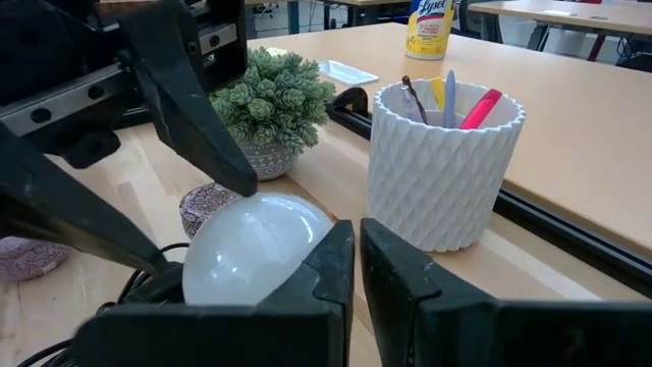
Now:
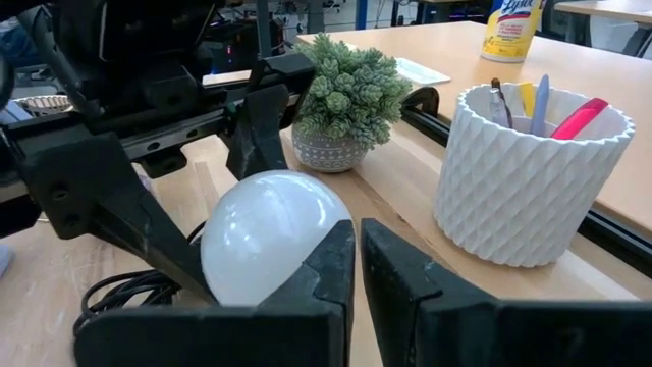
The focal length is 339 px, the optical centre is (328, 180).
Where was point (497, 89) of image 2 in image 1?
[407, 86]
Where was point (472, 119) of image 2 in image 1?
[387, 116]
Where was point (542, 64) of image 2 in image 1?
[459, 60]
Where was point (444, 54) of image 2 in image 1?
[371, 55]
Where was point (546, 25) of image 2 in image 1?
[464, 25]
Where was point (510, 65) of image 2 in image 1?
[432, 62]
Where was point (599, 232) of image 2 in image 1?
[510, 209]
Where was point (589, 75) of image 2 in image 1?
[499, 68]
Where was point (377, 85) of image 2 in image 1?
[299, 89]
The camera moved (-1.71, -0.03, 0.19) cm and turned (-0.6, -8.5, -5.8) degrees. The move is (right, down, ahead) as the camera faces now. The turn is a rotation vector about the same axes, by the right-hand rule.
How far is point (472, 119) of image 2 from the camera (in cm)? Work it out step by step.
Same point in image 1: (387, 116)
Lens distortion: small
Without the rotation = (387, 116) rotated by (0.6, 8.5, 5.8) degrees = (447, 119)
Shift in x = 447 - 472 = -25 px
Pixels from centre = 447 - 328 = 119 px
Depth = (focal length × move right - pixels from centre × move ahead) / shift = (339 × (-1.71) - 119 × 0.19) / (-25) = (-579.69 - 22.61) / (-25) = -602.3 / (-25) = 24.1 cm
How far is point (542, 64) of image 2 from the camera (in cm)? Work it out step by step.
Same point in image 1: (459, 60)
Lens distortion: small
Without the rotation = (459, 60) rotated by (0.6, 8.5, 5.8) degrees = (534, 64)
Shift in x = 534 - 542 = -8 px, too small to triangulate
Depth ≈ 78.2 cm
